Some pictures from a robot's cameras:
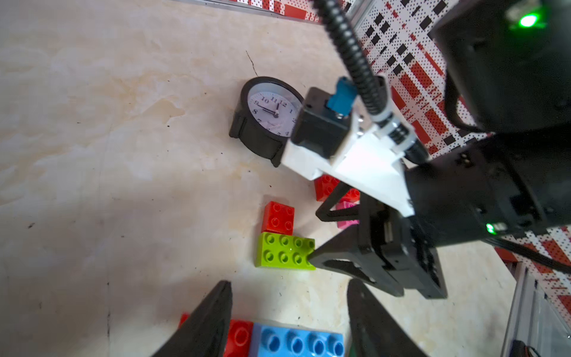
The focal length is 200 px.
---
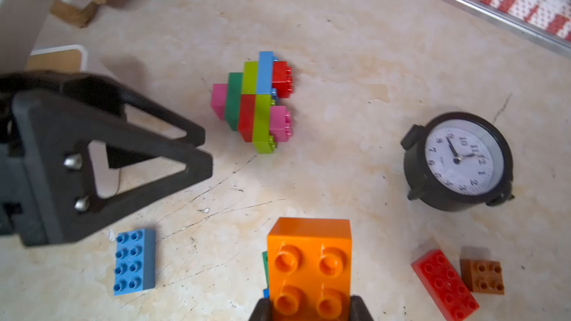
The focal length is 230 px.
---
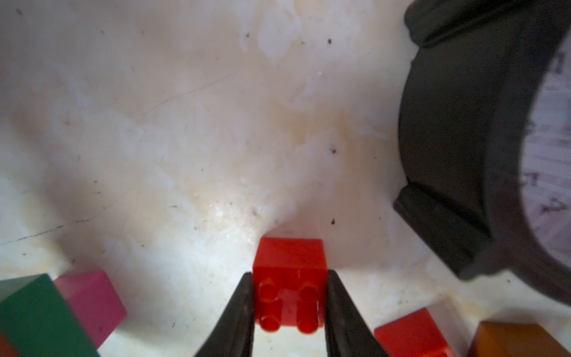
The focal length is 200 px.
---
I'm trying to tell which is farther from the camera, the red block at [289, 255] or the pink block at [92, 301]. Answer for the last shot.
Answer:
the pink block
